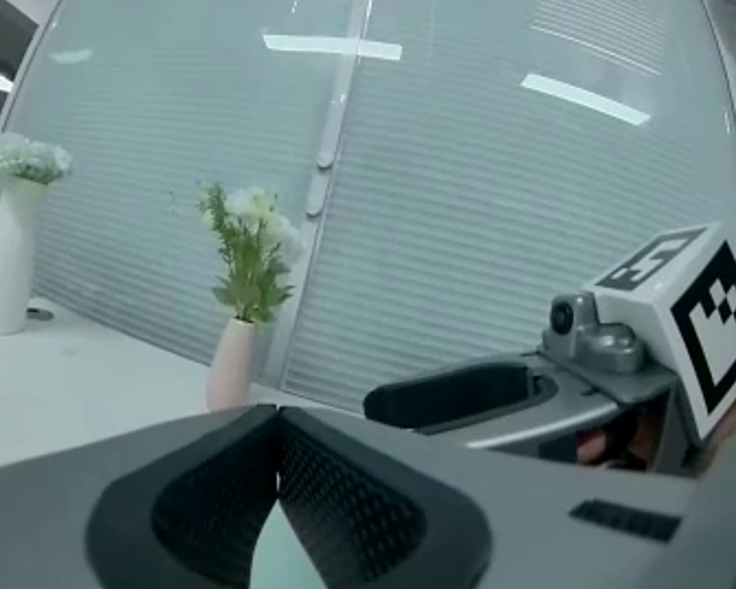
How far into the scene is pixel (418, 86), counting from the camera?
633 millimetres
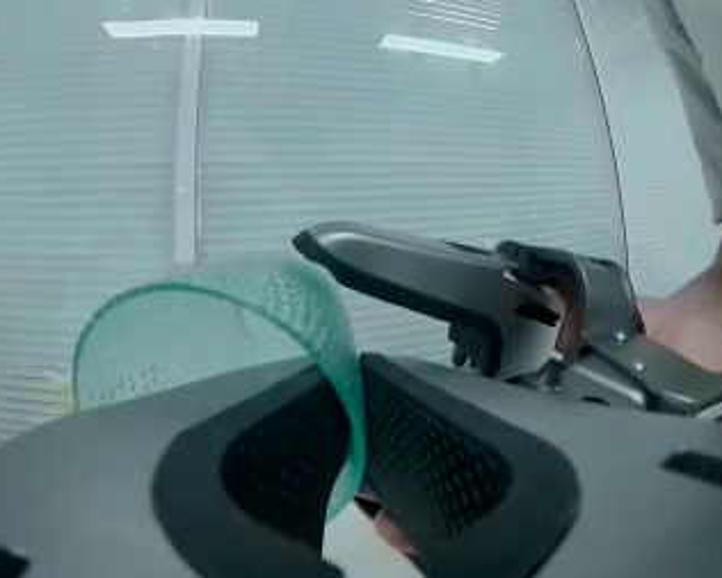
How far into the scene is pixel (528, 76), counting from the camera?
716 millimetres
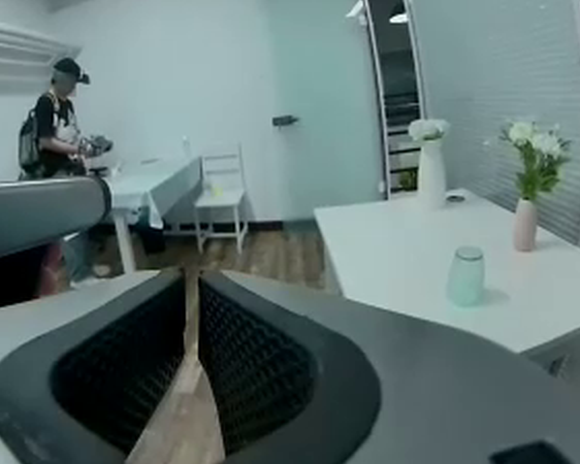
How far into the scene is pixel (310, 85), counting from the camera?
2477 millimetres
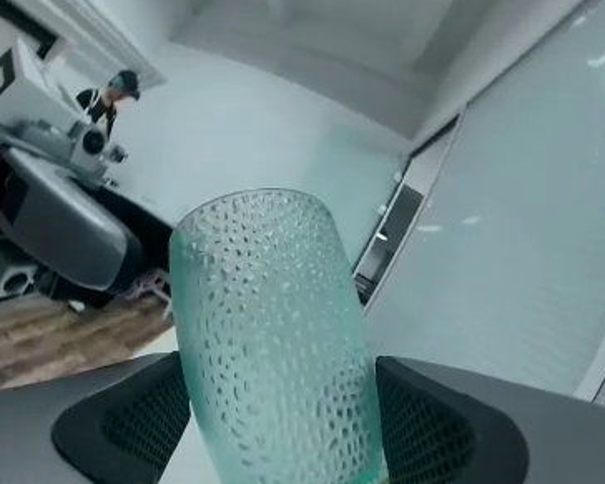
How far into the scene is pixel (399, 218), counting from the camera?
2369 millimetres
